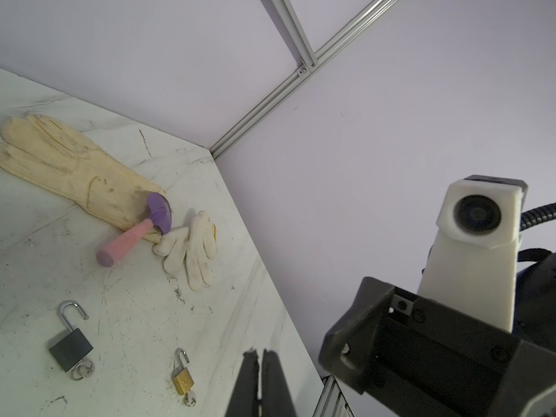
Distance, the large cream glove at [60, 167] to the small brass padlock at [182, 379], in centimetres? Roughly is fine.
33cm.

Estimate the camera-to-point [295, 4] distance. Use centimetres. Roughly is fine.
59cm.

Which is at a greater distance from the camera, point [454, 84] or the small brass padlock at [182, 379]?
Point [454, 84].

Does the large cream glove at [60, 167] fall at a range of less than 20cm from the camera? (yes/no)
No.

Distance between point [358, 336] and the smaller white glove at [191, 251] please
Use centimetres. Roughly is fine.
41cm.

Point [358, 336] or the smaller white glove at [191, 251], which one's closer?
Point [358, 336].

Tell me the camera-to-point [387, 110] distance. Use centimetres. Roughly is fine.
73cm.

